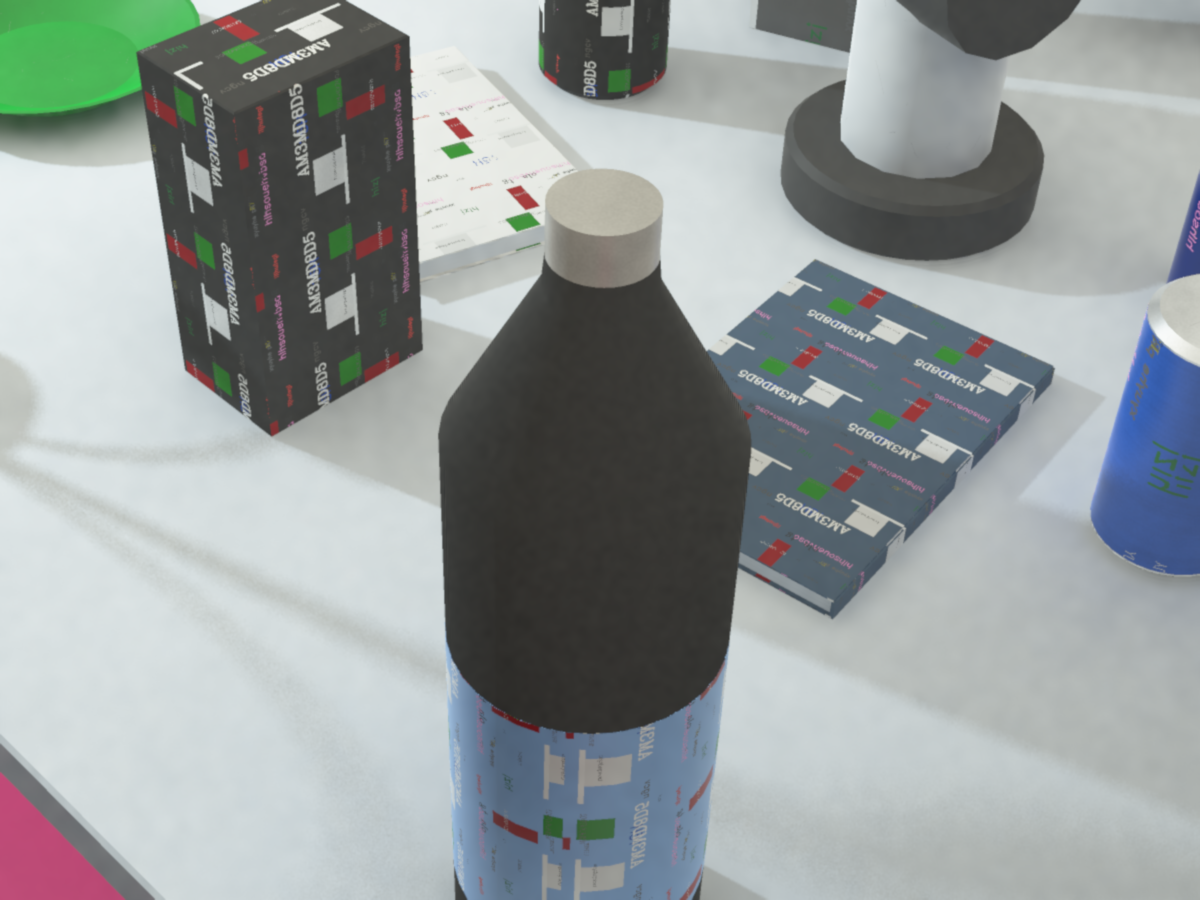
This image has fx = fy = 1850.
Operator: What is the distance between the camera and the bottle @ (589, 570)? Tell me briefly.
Robot: About 19.4 inches.
Operator: Check if pixel (1074, 815) is closer to camera than the book @ (858, 425). Answer yes or no.
Robot: yes
Operator: Say whether the box @ (287, 201) is located less than 40 inches from the camera that shot this. Answer yes or no.
Robot: yes
Operator: distance from camera to pixel (568, 167)? Answer in a sentence.
Robot: I'd estimate 39.9 inches.
Operator: Give me the difference in range between pixel (510, 307) and pixel (830, 539), the first being farther. Answer in a sentence.
Robot: Pixel (510, 307) is 5.3 inches farther back.
